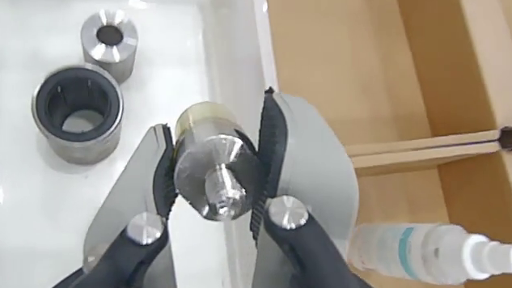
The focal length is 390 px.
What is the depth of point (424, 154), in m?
0.293
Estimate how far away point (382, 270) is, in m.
0.287
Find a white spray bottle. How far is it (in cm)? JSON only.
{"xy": [429, 252], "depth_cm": 24.1}
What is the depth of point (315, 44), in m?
0.365
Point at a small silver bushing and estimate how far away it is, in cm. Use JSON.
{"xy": [111, 38], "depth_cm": 26.4}
